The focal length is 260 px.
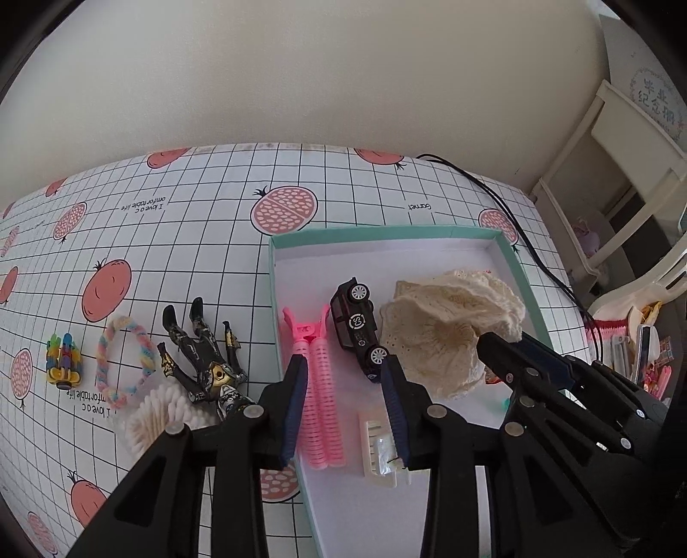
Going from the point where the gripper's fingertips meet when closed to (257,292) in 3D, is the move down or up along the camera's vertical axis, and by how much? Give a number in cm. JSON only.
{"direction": "up", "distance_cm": 3.6}

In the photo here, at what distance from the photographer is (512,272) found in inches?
8.29

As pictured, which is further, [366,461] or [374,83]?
[374,83]

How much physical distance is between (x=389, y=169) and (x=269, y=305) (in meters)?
0.200

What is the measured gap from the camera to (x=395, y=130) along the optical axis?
11.68 inches

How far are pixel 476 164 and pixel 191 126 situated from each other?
395mm

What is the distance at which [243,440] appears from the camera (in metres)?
0.064

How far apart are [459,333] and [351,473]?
0.109 metres

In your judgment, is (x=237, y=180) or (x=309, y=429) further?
(x=237, y=180)

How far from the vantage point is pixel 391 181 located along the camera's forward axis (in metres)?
0.258

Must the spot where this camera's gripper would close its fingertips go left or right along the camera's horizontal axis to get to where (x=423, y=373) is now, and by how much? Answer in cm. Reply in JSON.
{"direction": "right", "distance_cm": 4.9}

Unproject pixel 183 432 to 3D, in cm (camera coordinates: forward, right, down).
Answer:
(6.3, -4.9, 4.3)

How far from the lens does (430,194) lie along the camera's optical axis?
0.255 meters

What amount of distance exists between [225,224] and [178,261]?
0.054 meters

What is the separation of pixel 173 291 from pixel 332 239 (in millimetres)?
136

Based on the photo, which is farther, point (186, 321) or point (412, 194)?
point (412, 194)

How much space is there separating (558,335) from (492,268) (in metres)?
0.104

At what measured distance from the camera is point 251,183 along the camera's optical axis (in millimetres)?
242

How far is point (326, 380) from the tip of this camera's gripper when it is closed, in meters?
0.023

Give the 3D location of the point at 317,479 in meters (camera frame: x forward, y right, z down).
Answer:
(0.135, -0.015, 0.115)

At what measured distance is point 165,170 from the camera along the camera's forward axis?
0.818 feet

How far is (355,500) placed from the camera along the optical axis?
131 millimetres

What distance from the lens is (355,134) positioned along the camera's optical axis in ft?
1.017

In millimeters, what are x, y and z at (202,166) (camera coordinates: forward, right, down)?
(254, -163, -150)

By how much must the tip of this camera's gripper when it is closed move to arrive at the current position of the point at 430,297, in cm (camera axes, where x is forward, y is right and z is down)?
(1.6, 5.1, -3.3)
